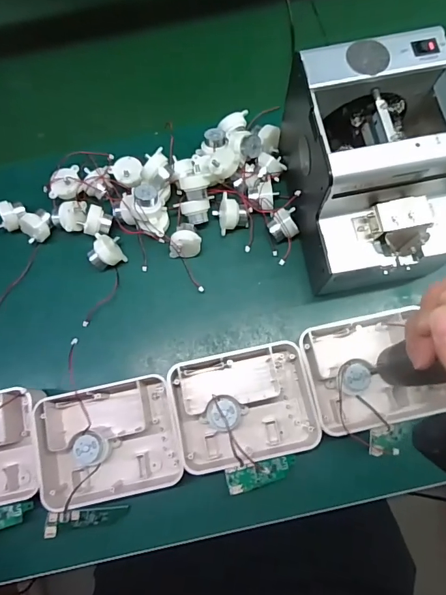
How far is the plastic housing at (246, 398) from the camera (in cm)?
39.3
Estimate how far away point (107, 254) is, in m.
0.432
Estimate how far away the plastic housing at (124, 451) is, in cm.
39.2
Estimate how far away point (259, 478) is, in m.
0.369
